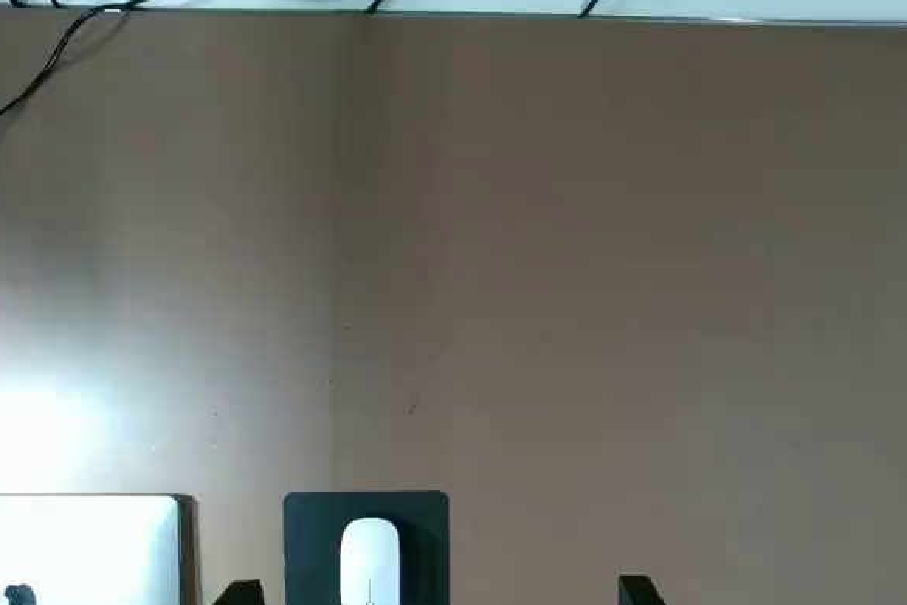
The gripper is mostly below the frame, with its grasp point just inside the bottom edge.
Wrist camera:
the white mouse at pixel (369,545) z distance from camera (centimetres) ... 57
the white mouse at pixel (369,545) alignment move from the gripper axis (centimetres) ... left by 10; down by 16
